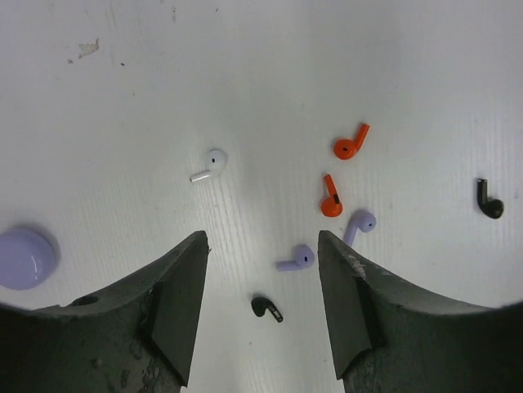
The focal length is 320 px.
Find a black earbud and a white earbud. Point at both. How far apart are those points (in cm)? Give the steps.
Black earbud: at (491, 208), depth ≈ 24.5 cm
White earbud: at (216, 157), depth ≈ 23.9 cm
Difference across the image ≈ 21.5 cm
Depth difference = 24.5 − 23.9 = 0.6 cm
Distance = √(difference across the image² + depth difference²) = √(21.5² + 0.6²) = 21.5 cm
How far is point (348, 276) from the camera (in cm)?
9.3
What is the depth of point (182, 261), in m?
0.104
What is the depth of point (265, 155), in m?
0.244
